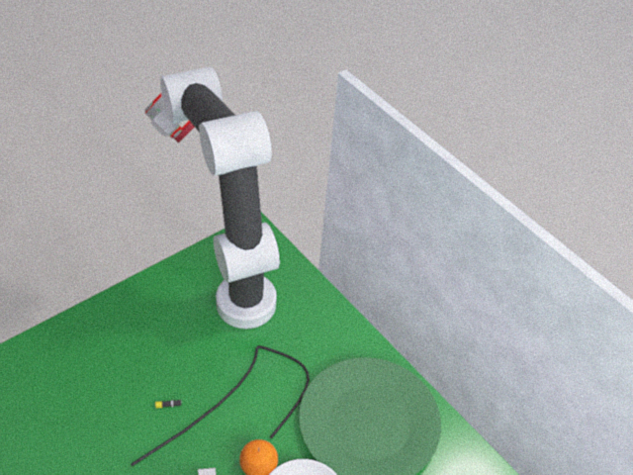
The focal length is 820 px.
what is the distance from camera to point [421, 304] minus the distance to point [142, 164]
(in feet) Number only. -4
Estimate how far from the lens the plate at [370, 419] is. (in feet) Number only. 5
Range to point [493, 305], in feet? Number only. 5
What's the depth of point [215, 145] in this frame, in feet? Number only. 4
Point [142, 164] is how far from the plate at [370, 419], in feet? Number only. 6
